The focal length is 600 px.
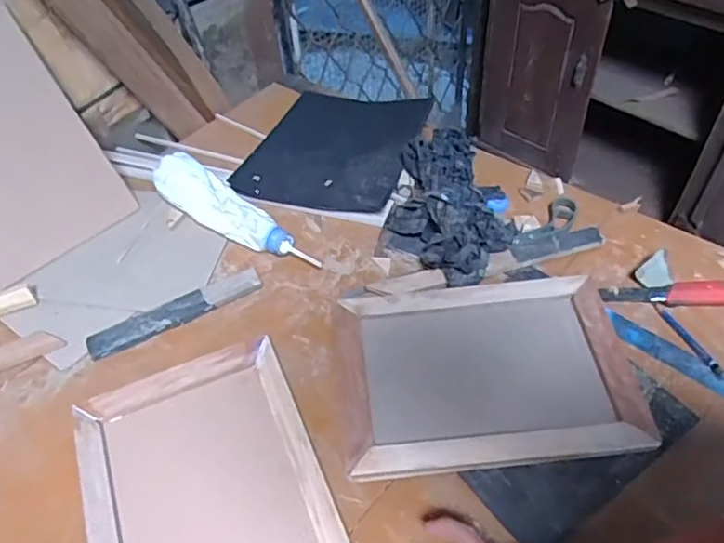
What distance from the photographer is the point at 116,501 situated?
55.4cm

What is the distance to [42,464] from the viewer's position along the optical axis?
594mm

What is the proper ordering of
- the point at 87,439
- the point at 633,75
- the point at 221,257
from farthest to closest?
the point at 633,75
the point at 221,257
the point at 87,439

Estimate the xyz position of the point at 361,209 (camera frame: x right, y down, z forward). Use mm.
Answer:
(-1, -81, 788)

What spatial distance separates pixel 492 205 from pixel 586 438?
0.329m

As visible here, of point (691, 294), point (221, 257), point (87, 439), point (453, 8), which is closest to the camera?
point (87, 439)

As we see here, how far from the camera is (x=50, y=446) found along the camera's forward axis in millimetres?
605

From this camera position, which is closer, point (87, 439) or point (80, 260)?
point (87, 439)

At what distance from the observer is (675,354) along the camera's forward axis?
63.9cm

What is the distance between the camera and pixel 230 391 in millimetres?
631

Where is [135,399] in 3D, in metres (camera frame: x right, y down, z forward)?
(-0.237, 0.133, 0.629)

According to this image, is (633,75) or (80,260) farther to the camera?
(633,75)

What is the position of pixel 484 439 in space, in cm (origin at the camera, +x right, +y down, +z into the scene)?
(11.8, 16.1, 57.8)

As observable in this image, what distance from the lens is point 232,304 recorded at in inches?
28.13

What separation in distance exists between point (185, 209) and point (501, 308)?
0.427m

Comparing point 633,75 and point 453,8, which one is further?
point 453,8

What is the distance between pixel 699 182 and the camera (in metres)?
1.352

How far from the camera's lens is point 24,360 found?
26.34 inches

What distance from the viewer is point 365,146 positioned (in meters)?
0.878

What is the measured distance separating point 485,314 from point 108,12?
623 millimetres

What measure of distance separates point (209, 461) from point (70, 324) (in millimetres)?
256

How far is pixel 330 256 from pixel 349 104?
333 mm

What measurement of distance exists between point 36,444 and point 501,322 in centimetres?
50.2
